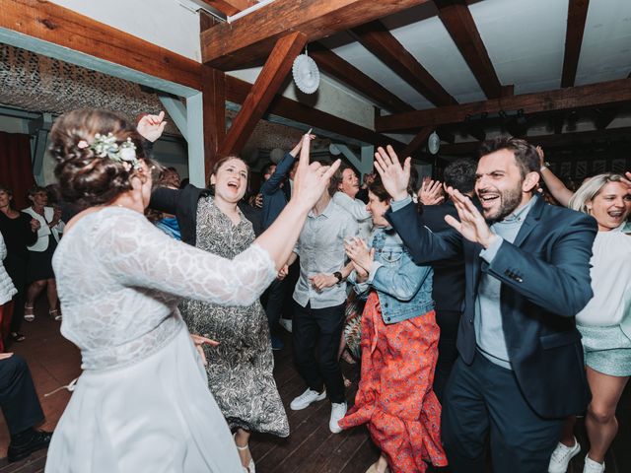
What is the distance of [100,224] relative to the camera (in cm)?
84

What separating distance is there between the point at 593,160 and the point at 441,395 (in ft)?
35.2

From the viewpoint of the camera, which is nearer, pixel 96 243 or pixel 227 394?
pixel 96 243

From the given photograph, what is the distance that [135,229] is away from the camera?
2.71 feet

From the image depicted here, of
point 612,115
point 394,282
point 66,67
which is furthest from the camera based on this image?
point 612,115

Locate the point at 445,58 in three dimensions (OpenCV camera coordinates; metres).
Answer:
(1.53, -2.10, 4.09)

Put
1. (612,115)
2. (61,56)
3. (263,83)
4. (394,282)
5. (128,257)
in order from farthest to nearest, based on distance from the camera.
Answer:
(612,115), (263,83), (61,56), (394,282), (128,257)

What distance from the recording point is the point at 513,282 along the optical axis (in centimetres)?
111

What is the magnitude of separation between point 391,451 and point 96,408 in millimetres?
1453

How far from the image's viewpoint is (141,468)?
0.93m

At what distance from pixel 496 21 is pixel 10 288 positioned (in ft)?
15.5

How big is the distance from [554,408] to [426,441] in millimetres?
727

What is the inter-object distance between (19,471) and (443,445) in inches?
95.1

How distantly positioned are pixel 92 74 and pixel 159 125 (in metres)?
3.16

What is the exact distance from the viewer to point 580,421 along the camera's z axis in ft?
8.08

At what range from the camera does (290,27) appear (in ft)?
8.43

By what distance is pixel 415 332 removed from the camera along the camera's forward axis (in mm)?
1798

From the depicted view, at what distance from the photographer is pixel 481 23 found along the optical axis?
3305 millimetres

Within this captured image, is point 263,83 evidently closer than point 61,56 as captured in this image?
No

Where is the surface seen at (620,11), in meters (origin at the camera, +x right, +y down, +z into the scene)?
(2.72, -2.01, 3.08)

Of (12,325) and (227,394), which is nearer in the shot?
(227,394)

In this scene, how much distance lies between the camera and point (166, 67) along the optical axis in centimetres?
286

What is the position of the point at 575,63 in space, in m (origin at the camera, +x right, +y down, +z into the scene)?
(3.07, -2.04, 4.09)
